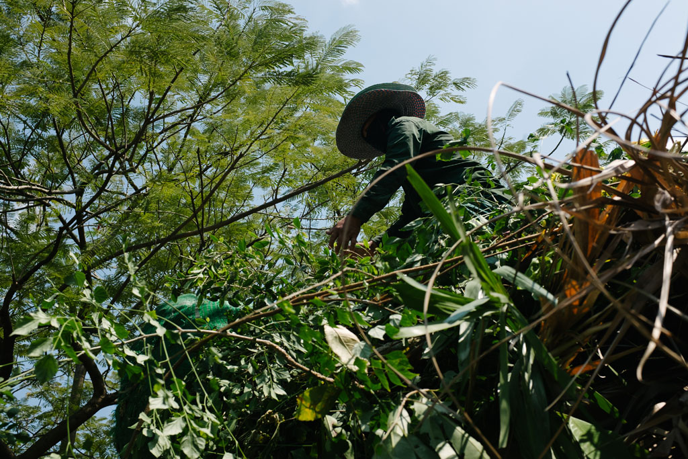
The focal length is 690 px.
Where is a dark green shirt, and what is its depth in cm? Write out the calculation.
Location: (428, 167)
Endpoints: (360, 218), (447, 133)
Apparent size = √((447 - 360)² + (218 - 133)²) = 122 px
True size ≈ 46.4 cm
Depth = focal length · true size / apparent size = 690 · 46.4 / 122 = 262.4 cm
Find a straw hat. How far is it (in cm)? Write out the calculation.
Location: (370, 107)
Endpoints: (337, 144), (410, 86)
Apparent size = √((410 - 337)² + (144 - 86)²) = 93 px
True size ≈ 44.7 cm
Depth = focal length · true size / apparent size = 690 · 44.7 / 93 = 331.6 cm
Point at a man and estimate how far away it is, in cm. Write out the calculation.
Location: (398, 144)
Endpoints: (373, 249), (406, 85)
Apparent size = √((406 - 373)² + (249 - 85)²) = 167 px
True size ≈ 67.2 cm
Depth = focal length · true size / apparent size = 690 · 67.2 / 167 = 277.7 cm
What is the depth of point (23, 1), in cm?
385.3
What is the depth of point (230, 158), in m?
4.357
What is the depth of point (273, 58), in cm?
376.9
